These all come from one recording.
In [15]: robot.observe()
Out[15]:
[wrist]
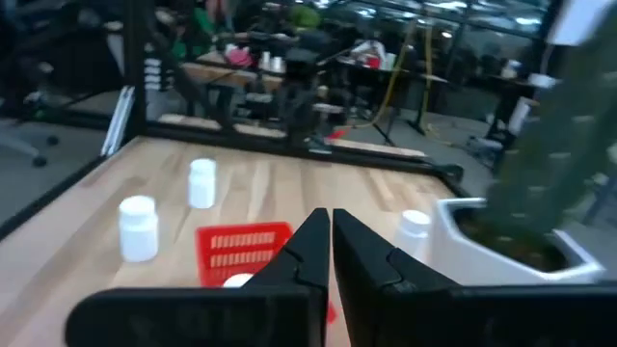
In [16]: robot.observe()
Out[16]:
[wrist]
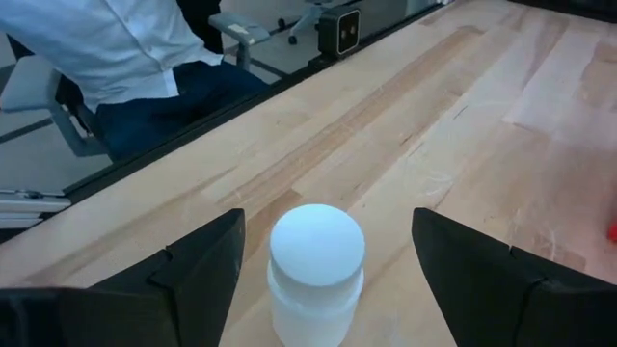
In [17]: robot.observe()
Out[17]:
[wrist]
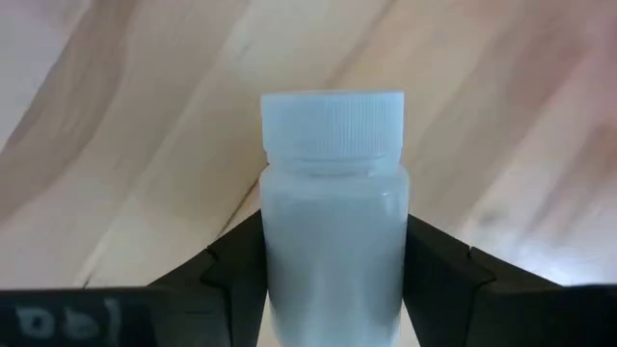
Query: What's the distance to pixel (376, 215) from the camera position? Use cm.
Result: 8
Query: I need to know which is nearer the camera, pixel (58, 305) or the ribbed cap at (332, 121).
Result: pixel (58, 305)
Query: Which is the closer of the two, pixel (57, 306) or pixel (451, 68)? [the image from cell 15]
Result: pixel (57, 306)
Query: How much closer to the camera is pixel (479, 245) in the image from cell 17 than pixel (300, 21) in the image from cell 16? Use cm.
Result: 231
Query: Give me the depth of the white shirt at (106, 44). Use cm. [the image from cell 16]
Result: 71
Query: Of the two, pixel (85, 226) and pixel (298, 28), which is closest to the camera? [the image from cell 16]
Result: pixel (85, 226)
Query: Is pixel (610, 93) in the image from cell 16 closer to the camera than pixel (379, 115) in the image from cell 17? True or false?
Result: false
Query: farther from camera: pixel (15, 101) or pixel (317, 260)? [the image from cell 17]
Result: pixel (15, 101)
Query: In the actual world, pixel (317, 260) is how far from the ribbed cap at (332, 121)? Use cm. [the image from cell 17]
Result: 3
